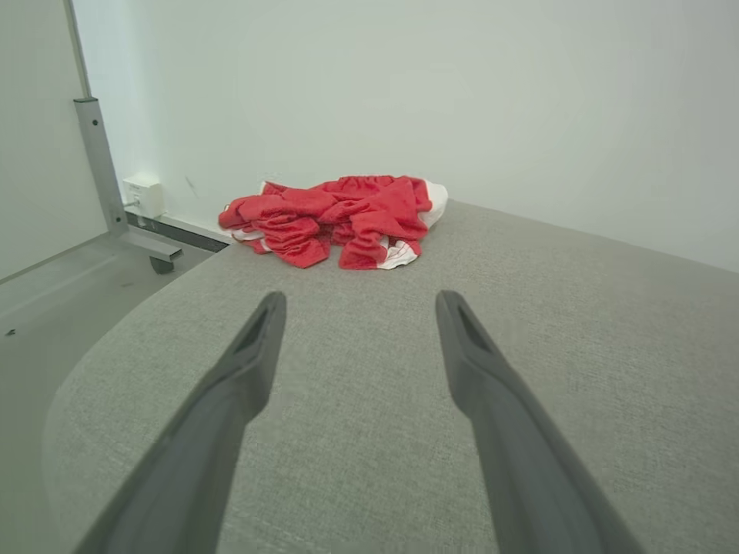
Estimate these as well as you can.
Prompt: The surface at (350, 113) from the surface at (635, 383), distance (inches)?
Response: Estimated: 24.7 in.

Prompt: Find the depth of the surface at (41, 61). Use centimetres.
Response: 64.0 cm or so.

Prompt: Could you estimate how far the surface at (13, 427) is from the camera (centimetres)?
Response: The surface at (13, 427) sits about 48.9 cm away.

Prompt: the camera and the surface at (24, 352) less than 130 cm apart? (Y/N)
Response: Y

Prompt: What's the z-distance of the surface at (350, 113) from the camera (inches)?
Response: Approximately 27.8 in.

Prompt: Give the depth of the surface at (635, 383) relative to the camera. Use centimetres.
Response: Looks like 25.8 cm.

